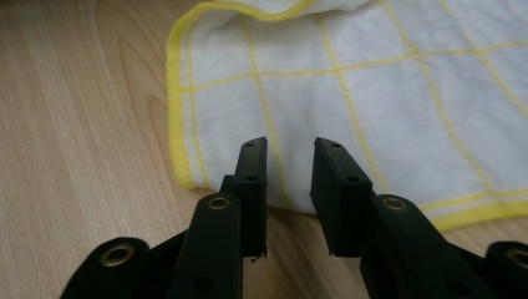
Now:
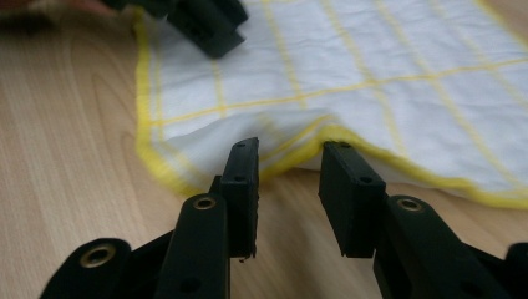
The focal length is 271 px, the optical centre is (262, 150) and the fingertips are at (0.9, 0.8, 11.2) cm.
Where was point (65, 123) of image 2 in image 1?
[91, 86]
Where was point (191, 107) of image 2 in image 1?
[223, 74]
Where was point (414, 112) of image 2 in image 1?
[462, 87]
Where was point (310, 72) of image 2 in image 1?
[349, 44]
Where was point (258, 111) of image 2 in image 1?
[293, 82]
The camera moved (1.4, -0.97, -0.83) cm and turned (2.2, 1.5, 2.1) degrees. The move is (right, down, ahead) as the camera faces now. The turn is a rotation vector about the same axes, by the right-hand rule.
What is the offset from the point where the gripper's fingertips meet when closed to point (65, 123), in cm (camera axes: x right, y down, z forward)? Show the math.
Same point in image 1: (91, 86)
Lens distortion: small
Without the rotation = (91, 86) rotated by (-2.2, -1.5, -2.1) degrees = (80, 102)
Disparity in y = 102 - 123 = -21 px
Pixels from centre = 102 - 150 = -48 px
Depth = (focal length * move down - pixels from centre * move ahead) / disparity = (271 * (-0.97) - (-48) * (-0.83)) / (-21) = (-262.87 - 39.84) / (-21) = -302.71 / (-21) = 14.4 cm
Right of the camera = (x - centre x) * depth / focal length = (65 - 262) * 14.4 / 271 = -10.5 cm
Down from the camera = (y - centre y) * depth / focal length = (123 - 150) * 14.4 / 271 = -1.4 cm
From the fingertips = (right, down, depth) - fingertips = (-10.5, -1.4, 14.4) - (0.9, 0.8, 11.2) = (-11.4, -2.2, 3.2) cm
Is that point where the fingertips would close? no
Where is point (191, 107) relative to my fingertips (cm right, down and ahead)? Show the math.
Same point in image 1: (223, 74)
Lens distortion: small
Without the rotation = (223, 74) rotated by (-2.2, -1.5, -2.1) degrees = (214, 86)
Disparity in x = 214 - 191 = 23 px
Pixels from centre = 214 - 262 = -48 px
Depth = (focal length * move right - pixels from centre * move ahead) / disparity = (271 * 1.4 - (-48) * (-0.83)) / 23 = (379.4 - 39.84) / 23 = 339.56 / 23 = 14.8 cm
Right of the camera = (x - centre x) * depth / focal length = (191 - 262) * 14.8 / 271 = -3.9 cm
Down from the camera = (y - centre y) * depth / focal length = (107 - 150) * 14.8 / 271 = -2.3 cm
From the fingertips = (right, down, depth) - fingertips = (-3.9, -2.3, 14.8) - (0.9, 0.8, 11.2) = (-4.8, -3.1, 3.6) cm
Is that point where the fingertips would close? no
